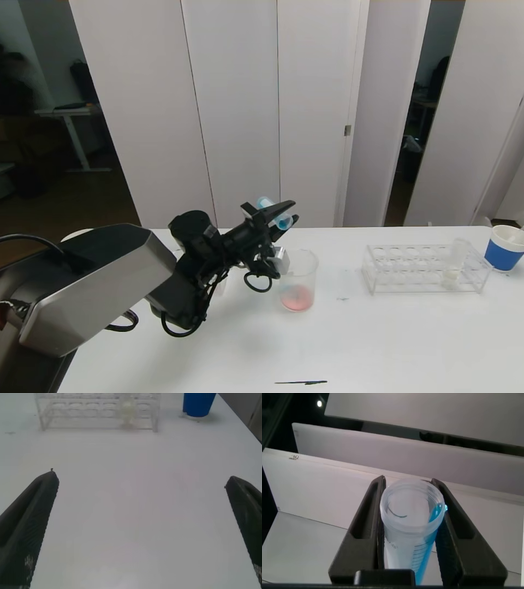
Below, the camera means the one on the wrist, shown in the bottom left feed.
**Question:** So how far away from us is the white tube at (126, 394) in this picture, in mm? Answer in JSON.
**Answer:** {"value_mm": 428}

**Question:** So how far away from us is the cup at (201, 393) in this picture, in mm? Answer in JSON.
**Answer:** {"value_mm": 456}

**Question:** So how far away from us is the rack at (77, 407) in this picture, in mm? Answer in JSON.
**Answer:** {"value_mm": 453}

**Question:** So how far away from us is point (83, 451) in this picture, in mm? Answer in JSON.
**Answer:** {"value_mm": 395}

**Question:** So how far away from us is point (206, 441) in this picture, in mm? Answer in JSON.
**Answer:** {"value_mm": 433}

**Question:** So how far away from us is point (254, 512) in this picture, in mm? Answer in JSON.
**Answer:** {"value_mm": 96}

